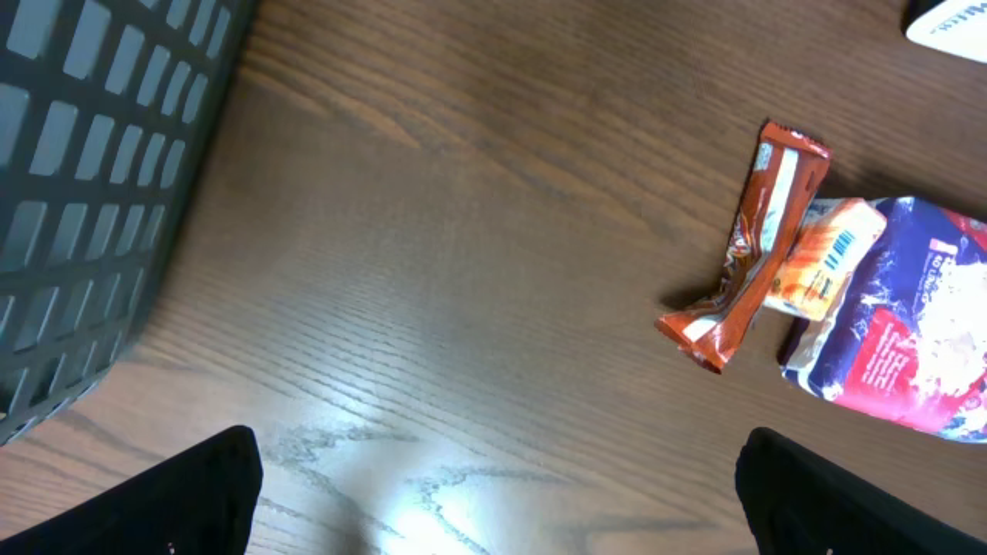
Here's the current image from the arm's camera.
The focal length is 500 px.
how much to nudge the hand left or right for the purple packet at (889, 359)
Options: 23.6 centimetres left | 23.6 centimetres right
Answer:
23.6 centimetres right
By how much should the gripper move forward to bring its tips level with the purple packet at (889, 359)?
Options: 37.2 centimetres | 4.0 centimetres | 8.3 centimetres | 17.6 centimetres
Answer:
17.6 centimetres
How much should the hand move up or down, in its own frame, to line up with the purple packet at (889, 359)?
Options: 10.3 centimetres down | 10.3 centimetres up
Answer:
10.3 centimetres down
